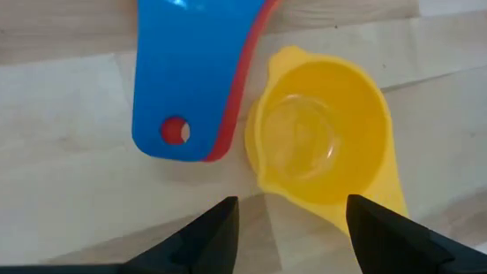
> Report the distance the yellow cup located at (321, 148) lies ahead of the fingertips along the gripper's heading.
The yellow cup located at (321, 148): 0.062 meters.
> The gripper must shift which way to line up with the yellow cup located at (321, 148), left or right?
The answer is right.
